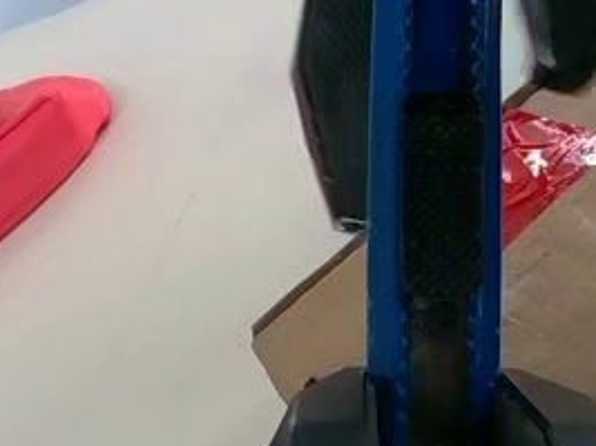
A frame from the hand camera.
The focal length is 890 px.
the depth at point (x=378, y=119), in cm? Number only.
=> 9.4
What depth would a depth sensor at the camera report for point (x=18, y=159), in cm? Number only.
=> 58.2
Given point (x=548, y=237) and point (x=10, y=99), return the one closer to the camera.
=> point (x=548, y=237)
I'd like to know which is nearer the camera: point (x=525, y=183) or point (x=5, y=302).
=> point (x=525, y=183)
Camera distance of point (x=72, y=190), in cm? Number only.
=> 59.4
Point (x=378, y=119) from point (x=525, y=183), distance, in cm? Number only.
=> 13.3
